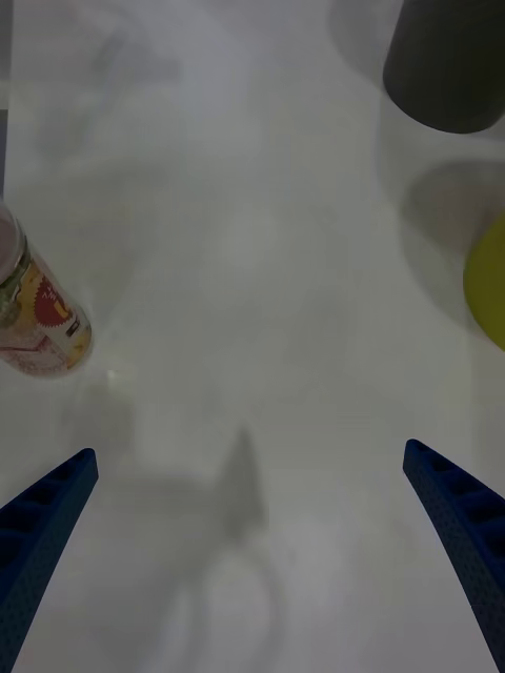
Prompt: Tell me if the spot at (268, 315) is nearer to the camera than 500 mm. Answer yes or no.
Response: Yes

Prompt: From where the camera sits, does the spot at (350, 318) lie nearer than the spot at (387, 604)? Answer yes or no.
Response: No

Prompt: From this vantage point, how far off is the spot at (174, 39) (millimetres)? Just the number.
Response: 484

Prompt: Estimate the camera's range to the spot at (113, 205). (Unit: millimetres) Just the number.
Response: 392

